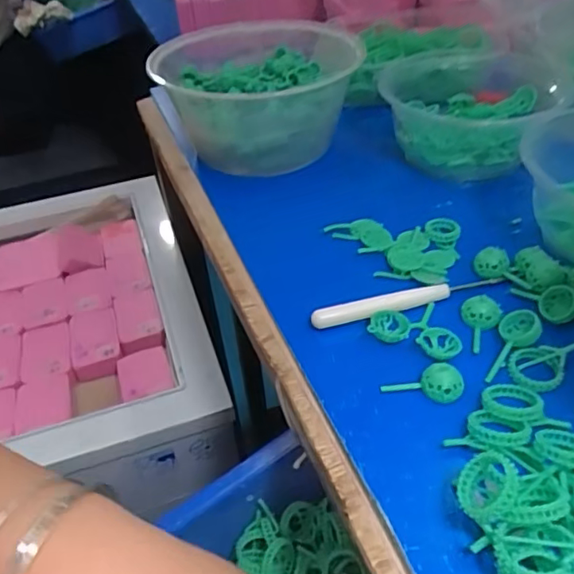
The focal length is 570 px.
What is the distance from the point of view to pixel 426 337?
0.30 meters

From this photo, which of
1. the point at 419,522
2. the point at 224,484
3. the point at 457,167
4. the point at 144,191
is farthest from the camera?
the point at 144,191

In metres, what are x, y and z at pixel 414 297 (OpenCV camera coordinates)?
(0.073, 0.006, 0.327)

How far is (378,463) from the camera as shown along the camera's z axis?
0.852 feet

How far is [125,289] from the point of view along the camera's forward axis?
0.61 meters

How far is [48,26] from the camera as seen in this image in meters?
1.02

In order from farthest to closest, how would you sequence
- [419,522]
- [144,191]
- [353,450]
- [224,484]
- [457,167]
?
[144,191], [457,167], [224,484], [353,450], [419,522]

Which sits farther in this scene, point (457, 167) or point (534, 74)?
point (534, 74)

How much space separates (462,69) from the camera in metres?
0.47

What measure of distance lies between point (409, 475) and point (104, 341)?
0.39 metres

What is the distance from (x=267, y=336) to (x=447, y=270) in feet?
0.39

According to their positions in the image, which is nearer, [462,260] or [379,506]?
[379,506]

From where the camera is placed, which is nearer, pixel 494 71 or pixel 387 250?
pixel 387 250

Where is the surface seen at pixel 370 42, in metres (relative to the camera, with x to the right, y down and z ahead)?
(0.080, -0.232, 0.539)

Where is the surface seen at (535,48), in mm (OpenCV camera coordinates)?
(204, -195, 467)

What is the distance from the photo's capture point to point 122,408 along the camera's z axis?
47.8cm

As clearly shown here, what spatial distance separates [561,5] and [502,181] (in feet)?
0.53

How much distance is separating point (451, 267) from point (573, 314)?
0.07 m

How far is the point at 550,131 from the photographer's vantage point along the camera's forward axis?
0.39m

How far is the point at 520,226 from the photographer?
15.05 inches

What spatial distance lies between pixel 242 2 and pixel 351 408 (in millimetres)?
528

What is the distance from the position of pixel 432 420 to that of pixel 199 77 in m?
0.34

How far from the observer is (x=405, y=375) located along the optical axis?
0.29 m
